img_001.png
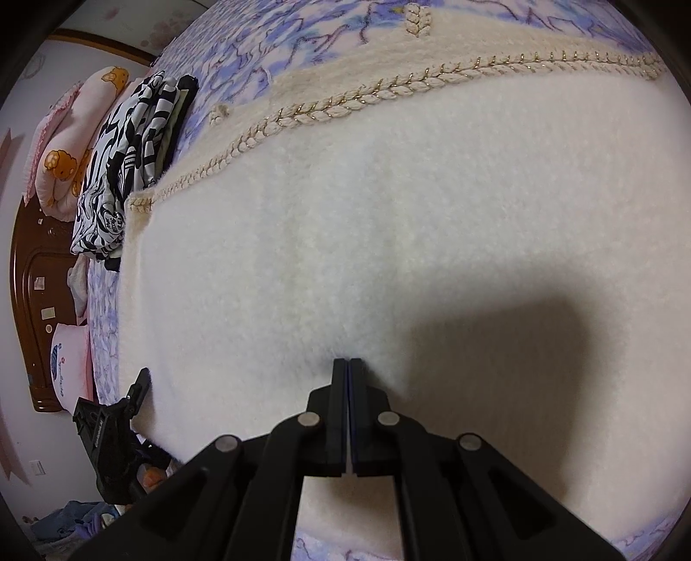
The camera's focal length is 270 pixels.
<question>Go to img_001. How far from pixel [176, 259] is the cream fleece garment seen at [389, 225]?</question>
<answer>Approx. 185mm.</answer>
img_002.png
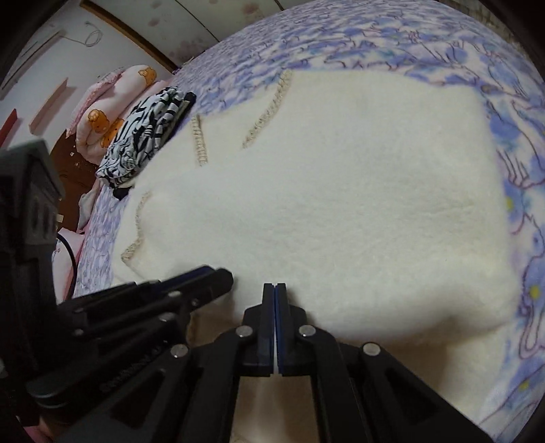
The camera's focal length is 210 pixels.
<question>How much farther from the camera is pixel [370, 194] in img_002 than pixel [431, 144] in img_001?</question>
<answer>30mm.</answer>
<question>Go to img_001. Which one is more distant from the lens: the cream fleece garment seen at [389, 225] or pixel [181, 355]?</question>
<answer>Pixel [181, 355].</answer>
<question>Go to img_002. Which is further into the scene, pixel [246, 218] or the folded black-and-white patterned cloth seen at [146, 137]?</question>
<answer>The folded black-and-white patterned cloth seen at [146, 137].</answer>
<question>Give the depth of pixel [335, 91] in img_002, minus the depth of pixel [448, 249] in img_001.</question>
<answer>81mm.</answer>
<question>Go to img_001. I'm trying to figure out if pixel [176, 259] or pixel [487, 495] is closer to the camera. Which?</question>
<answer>Pixel [487, 495].</answer>
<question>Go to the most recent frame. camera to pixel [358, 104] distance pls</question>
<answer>Approx. 165mm.</answer>
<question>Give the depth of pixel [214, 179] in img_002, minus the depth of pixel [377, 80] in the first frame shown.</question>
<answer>125mm.</answer>
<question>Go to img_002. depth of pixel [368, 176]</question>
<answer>Approx. 141mm.</answer>
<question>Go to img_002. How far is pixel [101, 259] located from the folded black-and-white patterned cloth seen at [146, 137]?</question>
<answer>Approx. 369mm.</answer>
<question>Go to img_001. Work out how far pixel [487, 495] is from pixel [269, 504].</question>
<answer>Approx. 51mm.</answer>
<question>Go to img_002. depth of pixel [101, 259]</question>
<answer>Approx. 450mm.</answer>
